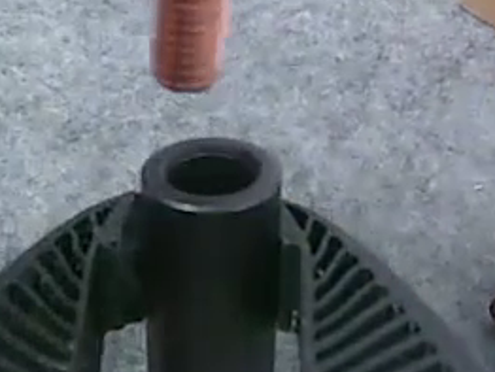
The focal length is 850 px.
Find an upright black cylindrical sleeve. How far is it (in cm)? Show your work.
Position in the image: (208, 278)
Edge pixels: (142, 278), (276, 278)
Apparent size = 276 - 142 = 134 px
Actual size ≈ 1.9 cm
Distance = focal length * actual size / apparent size = 850 * 1.9 / 134 = 12.1 cm
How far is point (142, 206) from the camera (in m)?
0.11
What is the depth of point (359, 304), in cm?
10.4
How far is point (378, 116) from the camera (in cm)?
30.9
